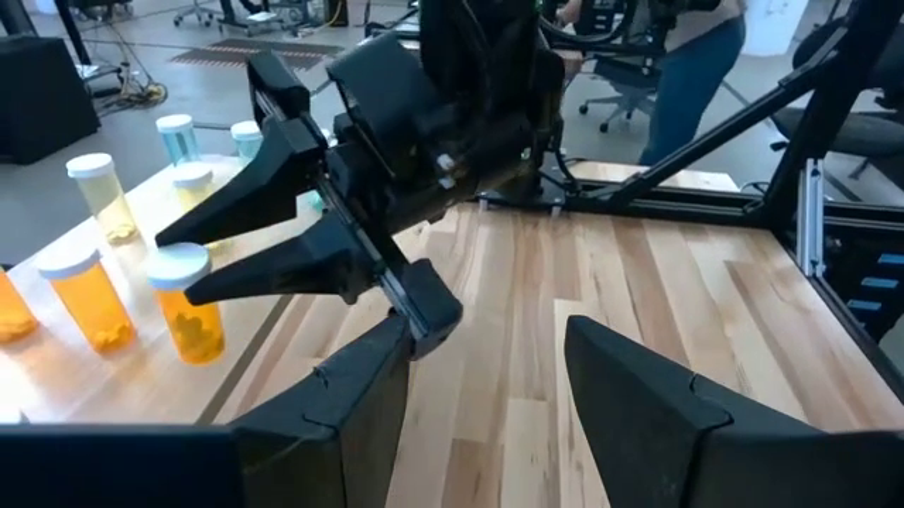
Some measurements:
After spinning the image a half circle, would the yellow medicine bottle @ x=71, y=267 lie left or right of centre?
Right.
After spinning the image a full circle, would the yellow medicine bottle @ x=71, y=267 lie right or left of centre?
Left.
